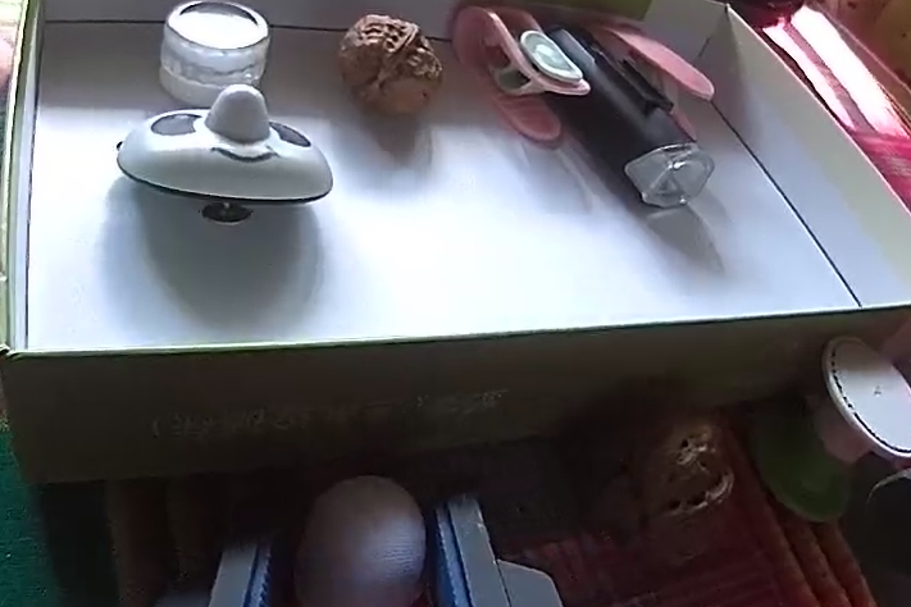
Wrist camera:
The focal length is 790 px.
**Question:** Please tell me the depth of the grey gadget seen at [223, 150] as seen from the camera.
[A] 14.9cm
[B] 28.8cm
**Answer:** [A]

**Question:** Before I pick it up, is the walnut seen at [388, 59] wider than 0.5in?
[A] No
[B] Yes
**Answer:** [B]

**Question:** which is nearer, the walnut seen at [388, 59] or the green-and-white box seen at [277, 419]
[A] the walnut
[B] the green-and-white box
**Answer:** [B]

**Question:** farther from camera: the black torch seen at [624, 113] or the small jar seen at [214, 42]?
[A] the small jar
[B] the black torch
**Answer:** [B]

